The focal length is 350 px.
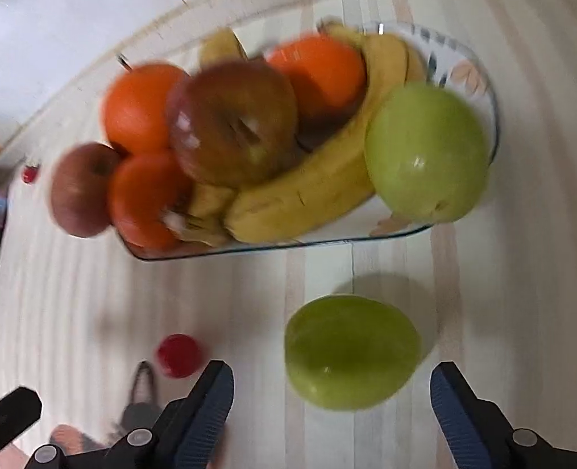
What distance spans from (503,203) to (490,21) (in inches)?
6.46

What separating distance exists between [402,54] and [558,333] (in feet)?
0.563

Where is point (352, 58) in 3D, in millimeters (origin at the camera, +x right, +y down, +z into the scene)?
(33, -102, 182)

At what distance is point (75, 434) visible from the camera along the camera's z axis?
251 mm

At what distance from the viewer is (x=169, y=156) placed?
205 mm

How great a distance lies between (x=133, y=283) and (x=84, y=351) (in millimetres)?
90

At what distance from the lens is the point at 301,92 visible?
18.1 centimetres

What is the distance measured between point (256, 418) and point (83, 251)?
0.792 feet

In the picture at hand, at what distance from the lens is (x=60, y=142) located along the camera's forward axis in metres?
0.426

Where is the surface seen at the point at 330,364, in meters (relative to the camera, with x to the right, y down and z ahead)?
(0.016, 0.052, 0.133)

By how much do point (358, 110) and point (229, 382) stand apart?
0.155 meters

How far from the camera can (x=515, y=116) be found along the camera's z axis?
177mm

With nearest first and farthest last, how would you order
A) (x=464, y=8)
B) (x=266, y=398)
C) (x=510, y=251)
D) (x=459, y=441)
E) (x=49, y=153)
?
(x=459, y=441), (x=510, y=251), (x=266, y=398), (x=464, y=8), (x=49, y=153)

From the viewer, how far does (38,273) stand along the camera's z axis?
350mm

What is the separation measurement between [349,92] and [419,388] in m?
0.162

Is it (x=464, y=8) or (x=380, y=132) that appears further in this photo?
(x=464, y=8)

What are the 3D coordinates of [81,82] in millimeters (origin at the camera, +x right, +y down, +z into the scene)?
(-279, -208, 378)

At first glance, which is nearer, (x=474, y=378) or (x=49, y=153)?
(x=474, y=378)

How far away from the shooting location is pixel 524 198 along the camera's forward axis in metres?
0.162

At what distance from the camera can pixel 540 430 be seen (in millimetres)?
120

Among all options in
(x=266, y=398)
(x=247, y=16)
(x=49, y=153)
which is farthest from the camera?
(x=49, y=153)

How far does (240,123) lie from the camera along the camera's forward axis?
0.147 metres

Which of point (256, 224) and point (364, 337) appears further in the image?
point (256, 224)
